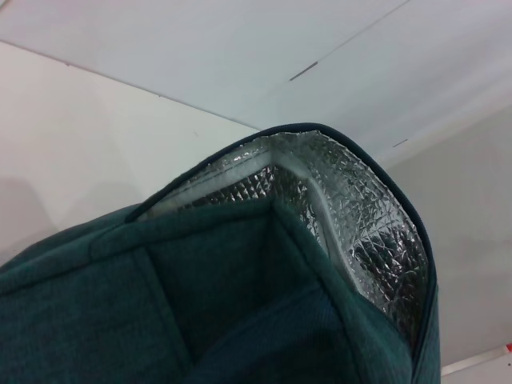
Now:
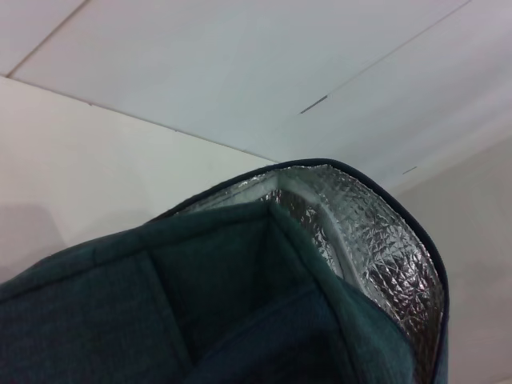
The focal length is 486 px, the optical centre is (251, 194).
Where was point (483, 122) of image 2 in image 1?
[476, 93]
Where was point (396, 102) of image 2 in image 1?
[388, 70]
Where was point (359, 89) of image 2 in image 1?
[350, 56]
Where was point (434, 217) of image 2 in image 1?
[424, 190]
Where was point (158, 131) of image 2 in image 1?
[141, 96]
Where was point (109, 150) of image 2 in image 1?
[87, 114]
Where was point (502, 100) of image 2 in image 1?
[496, 71]
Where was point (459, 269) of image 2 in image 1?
[447, 242]
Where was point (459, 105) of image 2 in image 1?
[452, 75]
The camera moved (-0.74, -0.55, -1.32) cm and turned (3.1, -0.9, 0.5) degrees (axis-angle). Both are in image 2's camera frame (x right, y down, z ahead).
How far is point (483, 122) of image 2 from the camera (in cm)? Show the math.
Match in image 1: (476, 93)
Lens distortion: small
With the camera's turn undone = (476, 93) rotated by (-3.1, 0.9, -0.5) degrees = (482, 118)
Disparity in y = 118 - 122 = -4 px, too small to triangulate
Depth ~ 111.0 cm
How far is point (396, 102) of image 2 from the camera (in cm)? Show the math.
Match in image 1: (388, 70)
Lens distortion: small
With the camera's turn undone = (388, 70) rotated by (-3.1, 0.9, -0.5) degrees = (394, 96)
Disparity in y = 96 - 102 = -6 px, too small to triangulate
Depth ~ 77.9 cm
